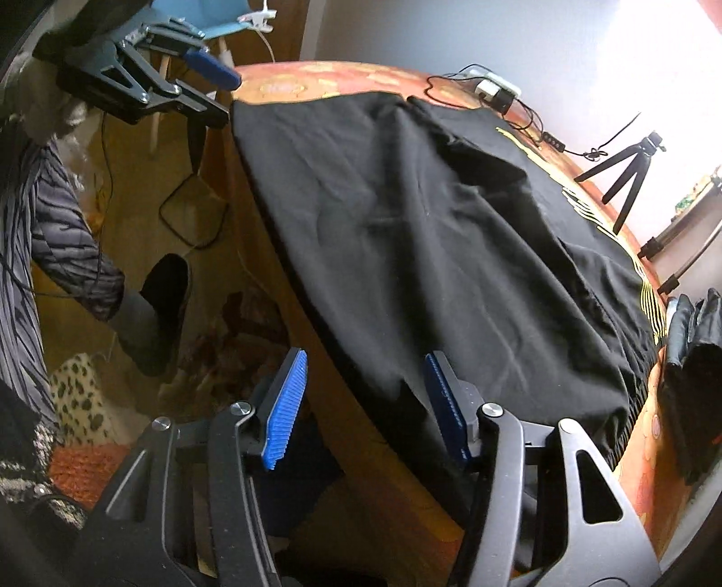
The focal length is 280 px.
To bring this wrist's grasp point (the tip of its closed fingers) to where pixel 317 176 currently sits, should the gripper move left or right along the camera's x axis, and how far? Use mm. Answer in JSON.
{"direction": "left", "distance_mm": 34}

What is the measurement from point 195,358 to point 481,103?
0.770 meters

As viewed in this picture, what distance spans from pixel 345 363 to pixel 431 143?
0.236 m

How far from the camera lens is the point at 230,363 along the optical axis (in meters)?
0.413

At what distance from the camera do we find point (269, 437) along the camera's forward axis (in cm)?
6.8

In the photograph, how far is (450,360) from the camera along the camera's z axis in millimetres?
133

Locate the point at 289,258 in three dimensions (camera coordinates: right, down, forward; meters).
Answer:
(-0.042, -0.018, 0.162)

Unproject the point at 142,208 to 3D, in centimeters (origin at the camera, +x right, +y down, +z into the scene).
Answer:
(-60.4, -22.0, 57.1)

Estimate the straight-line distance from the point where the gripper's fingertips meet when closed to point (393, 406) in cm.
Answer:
2.6

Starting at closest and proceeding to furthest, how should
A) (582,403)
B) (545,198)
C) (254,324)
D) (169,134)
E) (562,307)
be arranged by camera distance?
(582,403) → (562,307) → (545,198) → (254,324) → (169,134)

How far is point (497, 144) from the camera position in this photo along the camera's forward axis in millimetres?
314

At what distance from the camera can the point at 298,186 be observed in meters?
0.195

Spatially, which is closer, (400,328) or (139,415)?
(400,328)

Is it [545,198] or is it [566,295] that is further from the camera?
[545,198]

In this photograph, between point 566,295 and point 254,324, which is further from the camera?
point 254,324

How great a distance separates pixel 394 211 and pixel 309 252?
6.5cm

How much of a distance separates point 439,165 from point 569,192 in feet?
0.839

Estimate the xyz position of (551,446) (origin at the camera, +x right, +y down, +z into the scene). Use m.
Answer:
(0.055, 0.046, 0.055)

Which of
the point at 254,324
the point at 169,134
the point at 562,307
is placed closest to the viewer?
the point at 562,307

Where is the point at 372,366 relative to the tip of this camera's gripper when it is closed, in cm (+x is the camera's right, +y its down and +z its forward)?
(0.5, 0.1, -0.1)

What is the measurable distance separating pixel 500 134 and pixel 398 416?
0.432 m

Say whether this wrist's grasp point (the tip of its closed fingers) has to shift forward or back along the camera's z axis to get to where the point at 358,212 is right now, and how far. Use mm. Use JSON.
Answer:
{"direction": "forward", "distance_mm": 58}

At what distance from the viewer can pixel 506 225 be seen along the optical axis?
19.6 centimetres

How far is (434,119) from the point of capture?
0.286 meters

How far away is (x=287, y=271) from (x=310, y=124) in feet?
0.575

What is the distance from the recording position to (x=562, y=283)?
18.6cm

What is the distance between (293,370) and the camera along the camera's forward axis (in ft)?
0.331
